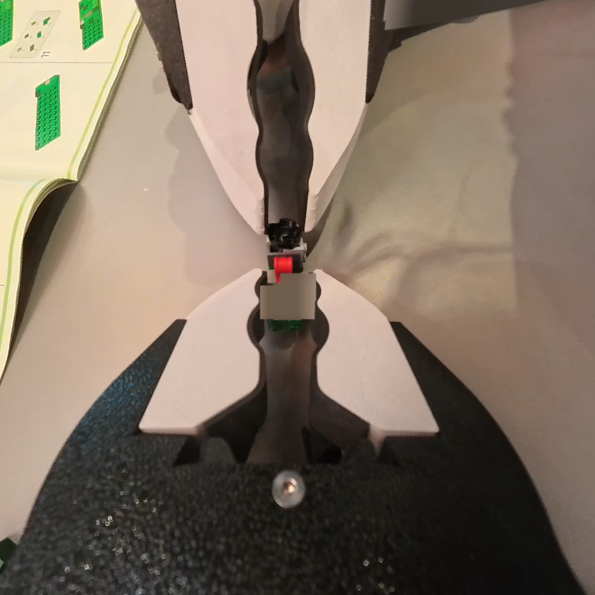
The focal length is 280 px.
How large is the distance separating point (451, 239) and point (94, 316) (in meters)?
0.197

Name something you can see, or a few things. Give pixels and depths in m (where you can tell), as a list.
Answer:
- red pin [283,264]
- open instruction booklet [23,103]: 0.191 m

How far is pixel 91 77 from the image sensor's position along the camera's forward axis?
0.196 metres

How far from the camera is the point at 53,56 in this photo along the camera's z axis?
204 millimetres

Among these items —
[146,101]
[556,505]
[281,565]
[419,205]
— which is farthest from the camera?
[146,101]

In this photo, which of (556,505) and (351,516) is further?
(556,505)

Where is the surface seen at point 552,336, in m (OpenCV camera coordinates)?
(0.119, 0.018, 0.138)

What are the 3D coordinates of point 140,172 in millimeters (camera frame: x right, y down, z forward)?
(-101, -80, 173)

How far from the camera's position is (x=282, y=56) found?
0.142 metres

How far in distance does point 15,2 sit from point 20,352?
0.305 metres

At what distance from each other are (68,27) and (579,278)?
0.387 m

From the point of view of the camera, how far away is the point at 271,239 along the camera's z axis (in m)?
0.131

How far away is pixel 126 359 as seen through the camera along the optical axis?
0.141 metres

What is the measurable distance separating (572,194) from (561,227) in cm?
2.3

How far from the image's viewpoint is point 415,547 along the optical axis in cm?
4.5

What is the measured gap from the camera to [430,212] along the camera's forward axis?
6.25 inches

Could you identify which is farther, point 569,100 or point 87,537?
point 569,100

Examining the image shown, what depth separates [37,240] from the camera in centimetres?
16.2
